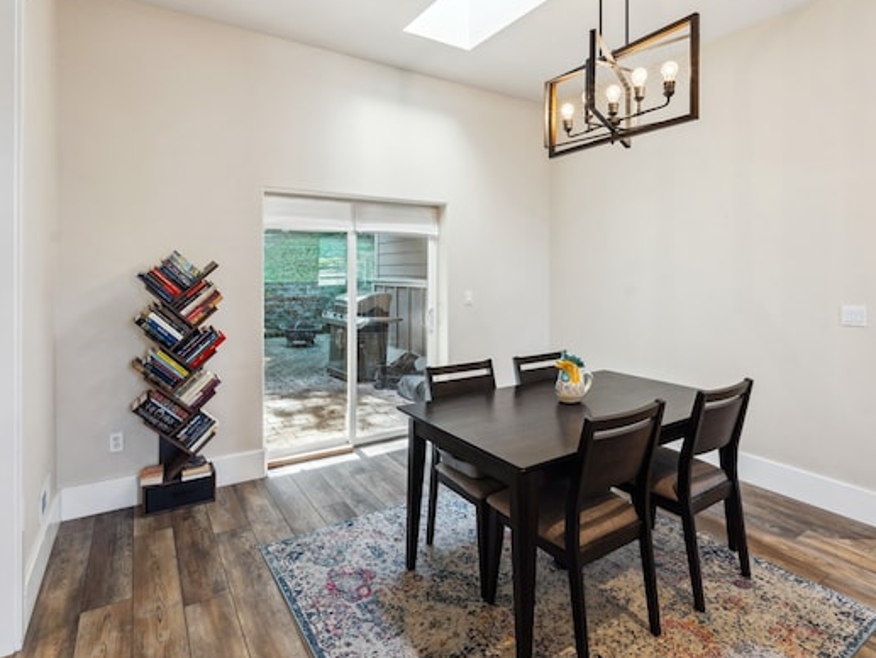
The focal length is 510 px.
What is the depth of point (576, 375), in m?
2.613
